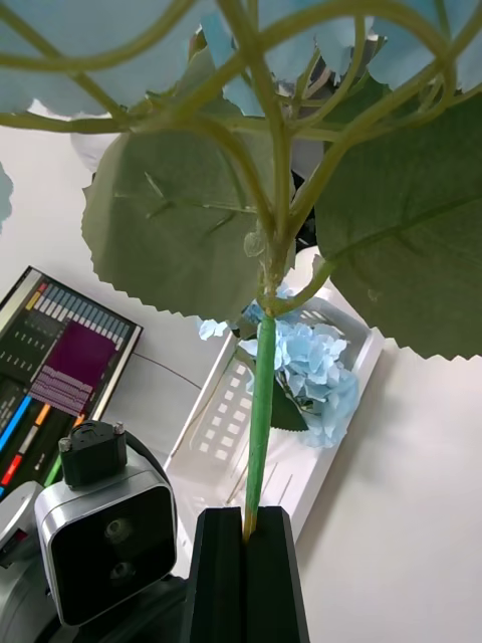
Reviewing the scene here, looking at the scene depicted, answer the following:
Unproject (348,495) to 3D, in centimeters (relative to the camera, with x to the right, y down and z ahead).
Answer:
(13.1, 20.1, 45.5)

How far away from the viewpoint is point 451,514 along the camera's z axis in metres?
0.349

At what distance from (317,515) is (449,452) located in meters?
0.185

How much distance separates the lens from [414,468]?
1.316 feet

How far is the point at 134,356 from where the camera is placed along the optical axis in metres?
2.052

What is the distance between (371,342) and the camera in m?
0.494

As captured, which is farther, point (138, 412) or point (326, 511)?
point (138, 412)

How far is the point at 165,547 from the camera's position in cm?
14.3

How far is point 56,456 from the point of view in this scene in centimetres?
164.7

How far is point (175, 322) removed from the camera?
6.875 ft

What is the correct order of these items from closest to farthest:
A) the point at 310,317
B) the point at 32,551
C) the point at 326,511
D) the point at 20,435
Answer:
the point at 32,551 < the point at 326,511 < the point at 310,317 < the point at 20,435

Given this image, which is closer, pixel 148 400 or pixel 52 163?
pixel 52 163

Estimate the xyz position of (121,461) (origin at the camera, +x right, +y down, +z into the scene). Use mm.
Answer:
(-40, 49, 138)

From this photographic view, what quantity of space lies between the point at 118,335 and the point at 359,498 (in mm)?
1636

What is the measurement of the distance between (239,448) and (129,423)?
5.001 ft

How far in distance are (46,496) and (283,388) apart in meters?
0.341

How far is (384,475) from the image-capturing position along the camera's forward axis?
1.406ft
